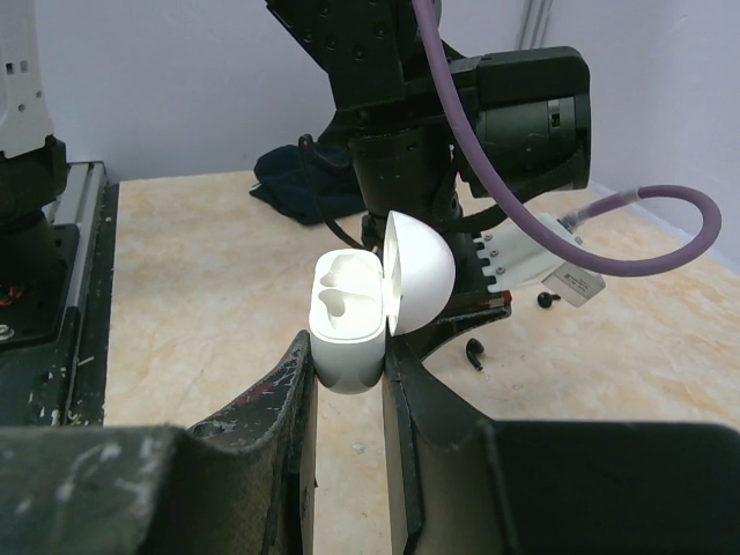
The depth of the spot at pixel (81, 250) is 49.1 cm.
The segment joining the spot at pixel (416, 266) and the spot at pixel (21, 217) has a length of 41.2 cm.
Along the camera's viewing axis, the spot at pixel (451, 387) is 37.1 cm out.
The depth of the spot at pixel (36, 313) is 39.0 cm.
